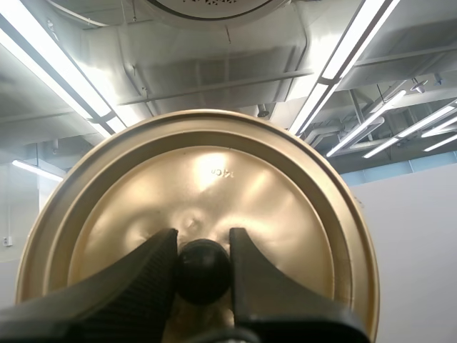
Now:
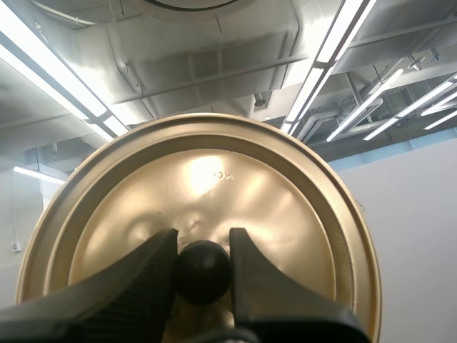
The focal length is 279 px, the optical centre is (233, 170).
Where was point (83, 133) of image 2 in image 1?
[86, 132]
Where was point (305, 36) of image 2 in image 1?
[312, 52]
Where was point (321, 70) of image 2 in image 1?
[326, 86]
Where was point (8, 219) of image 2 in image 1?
[2, 212]
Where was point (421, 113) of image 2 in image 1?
[422, 135]
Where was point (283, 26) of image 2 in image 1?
[291, 41]
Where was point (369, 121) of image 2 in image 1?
[370, 139]
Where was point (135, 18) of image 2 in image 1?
[146, 22]
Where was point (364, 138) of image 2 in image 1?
[364, 156]
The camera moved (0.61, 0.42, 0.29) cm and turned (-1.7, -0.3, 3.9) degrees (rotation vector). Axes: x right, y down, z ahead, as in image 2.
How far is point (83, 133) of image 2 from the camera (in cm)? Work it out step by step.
Same point in image 1: (86, 132)
Lens distortion: small
Corrected for the turn = (86, 132) rotated by (1.7, 0.3, -3.9) degrees = (85, 134)
Parallax in x = 85 - 83 = 2 px, too small to triangulate
Estimated depth ≈ 277.2 cm
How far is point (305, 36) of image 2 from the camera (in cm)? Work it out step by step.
Same point in image 1: (312, 52)
Lens distortion: small
Corrected for the turn = (312, 52) rotated by (1.7, 0.3, -3.9) degrees = (306, 37)
Parallax in x = 306 - 305 = 1 px, too small to triangulate
Estimated depth ≈ 217.9 cm
